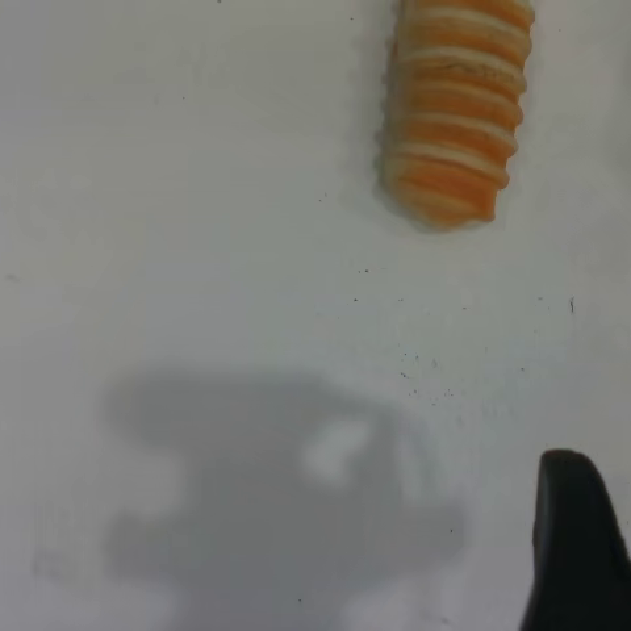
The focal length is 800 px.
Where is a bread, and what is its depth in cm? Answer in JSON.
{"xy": [460, 53], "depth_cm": 35.8}
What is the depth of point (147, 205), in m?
0.36
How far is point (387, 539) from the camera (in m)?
0.37
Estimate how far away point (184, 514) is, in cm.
35.4
